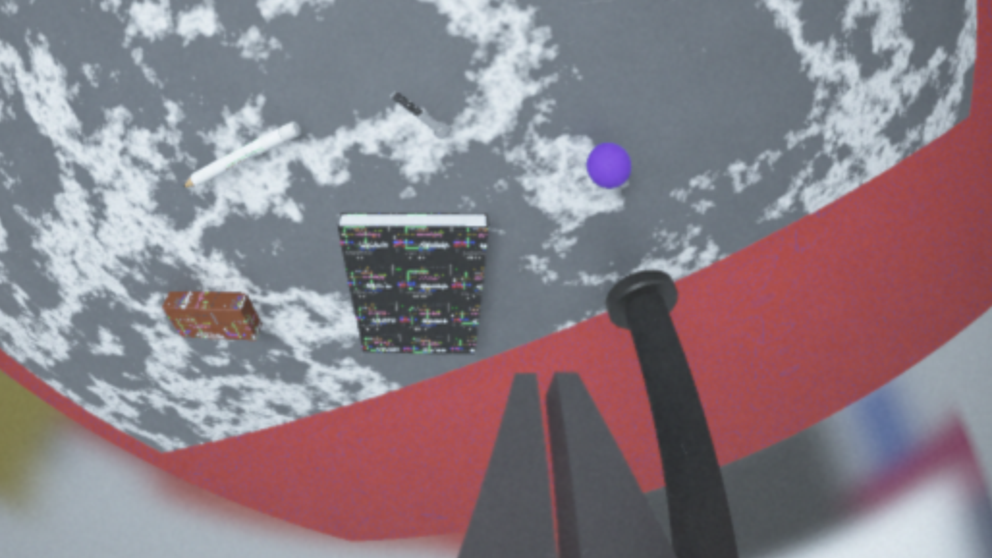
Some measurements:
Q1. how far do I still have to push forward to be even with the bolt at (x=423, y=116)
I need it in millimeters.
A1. About 256 millimeters.

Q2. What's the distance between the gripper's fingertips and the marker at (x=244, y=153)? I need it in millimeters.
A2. The fingertips are 331 millimeters from the marker at (x=244, y=153).

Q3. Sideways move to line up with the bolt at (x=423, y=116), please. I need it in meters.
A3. 0.048 meters to the left or so.

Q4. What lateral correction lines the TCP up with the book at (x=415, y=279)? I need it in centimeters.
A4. Maybe 5.8 centimeters to the left.

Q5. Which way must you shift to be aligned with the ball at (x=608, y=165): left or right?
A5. Right, I think.

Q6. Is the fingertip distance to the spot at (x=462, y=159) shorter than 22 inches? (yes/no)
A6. Yes

